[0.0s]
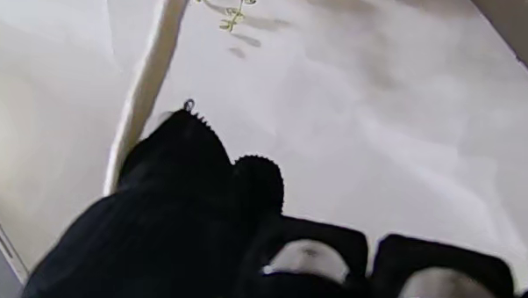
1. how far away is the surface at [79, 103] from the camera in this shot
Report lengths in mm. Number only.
482
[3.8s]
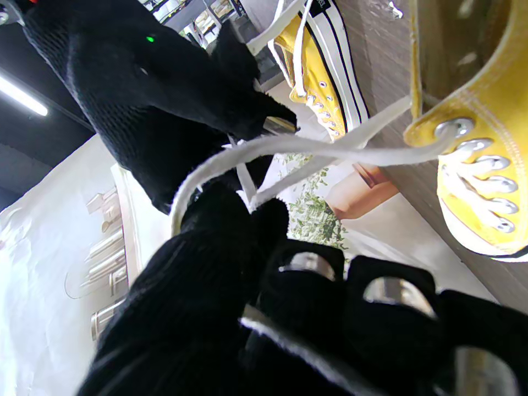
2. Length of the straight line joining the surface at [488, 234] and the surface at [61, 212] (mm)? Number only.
932
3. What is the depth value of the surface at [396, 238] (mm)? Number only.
433
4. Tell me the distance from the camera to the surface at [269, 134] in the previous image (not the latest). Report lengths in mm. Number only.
440
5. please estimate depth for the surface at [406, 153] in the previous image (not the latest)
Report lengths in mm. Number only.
401
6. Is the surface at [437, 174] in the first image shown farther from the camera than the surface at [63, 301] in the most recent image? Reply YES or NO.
NO
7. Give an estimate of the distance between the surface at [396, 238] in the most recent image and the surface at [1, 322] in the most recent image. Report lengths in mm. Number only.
912
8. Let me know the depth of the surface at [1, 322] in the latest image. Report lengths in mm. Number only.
731
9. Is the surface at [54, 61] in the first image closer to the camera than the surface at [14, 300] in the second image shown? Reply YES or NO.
YES
